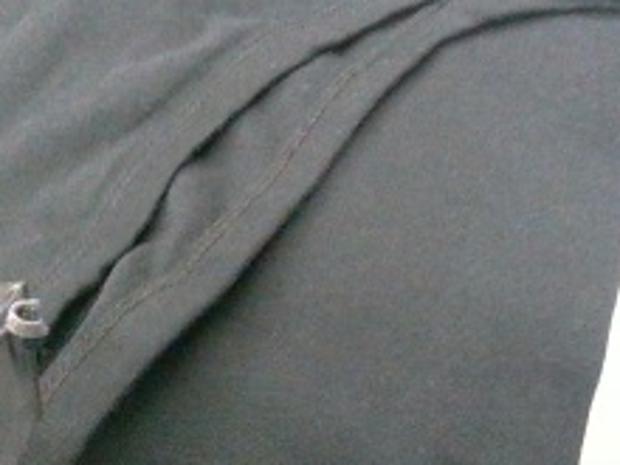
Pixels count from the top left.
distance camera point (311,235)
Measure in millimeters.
154
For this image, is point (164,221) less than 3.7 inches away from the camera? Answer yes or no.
no
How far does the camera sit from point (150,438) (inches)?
5.0
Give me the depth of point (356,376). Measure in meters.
0.136
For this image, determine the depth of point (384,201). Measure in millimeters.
162
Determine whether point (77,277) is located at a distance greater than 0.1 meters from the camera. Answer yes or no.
yes
